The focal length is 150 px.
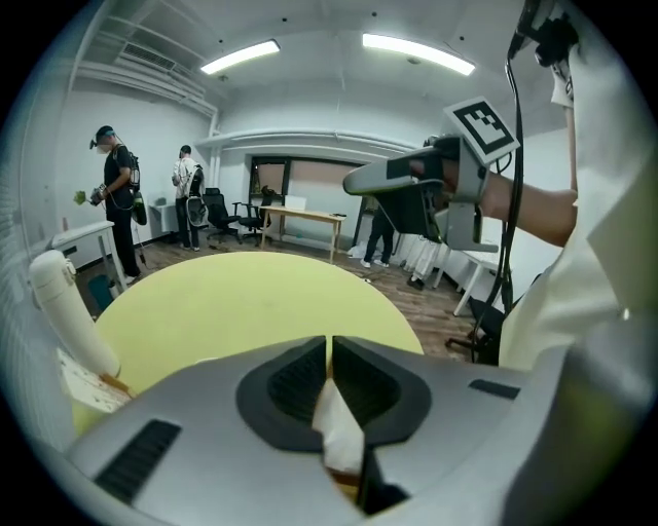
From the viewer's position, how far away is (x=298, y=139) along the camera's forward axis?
2172 mm

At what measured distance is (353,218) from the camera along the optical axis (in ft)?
9.699

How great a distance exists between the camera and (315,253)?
2.728m

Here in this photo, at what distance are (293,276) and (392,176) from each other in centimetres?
43.5

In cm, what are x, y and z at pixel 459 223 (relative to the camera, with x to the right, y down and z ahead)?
(12.7, -3.6, 12.3)

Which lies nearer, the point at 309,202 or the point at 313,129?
the point at 313,129

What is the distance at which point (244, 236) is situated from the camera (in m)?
2.779

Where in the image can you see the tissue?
(335, 425)

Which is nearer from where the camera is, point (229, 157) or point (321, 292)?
point (321, 292)

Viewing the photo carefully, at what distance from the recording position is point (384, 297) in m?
0.465

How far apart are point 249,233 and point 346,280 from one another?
9.513 ft

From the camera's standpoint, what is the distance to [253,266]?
1.704ft

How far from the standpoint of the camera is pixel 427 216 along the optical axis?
17.0cm

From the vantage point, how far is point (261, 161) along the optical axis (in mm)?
2765

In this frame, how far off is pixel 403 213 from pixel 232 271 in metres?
0.510

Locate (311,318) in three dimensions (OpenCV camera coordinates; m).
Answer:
(-0.043, 0.136, 0.340)

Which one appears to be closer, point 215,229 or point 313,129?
point 313,129

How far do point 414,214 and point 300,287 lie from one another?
1.210ft
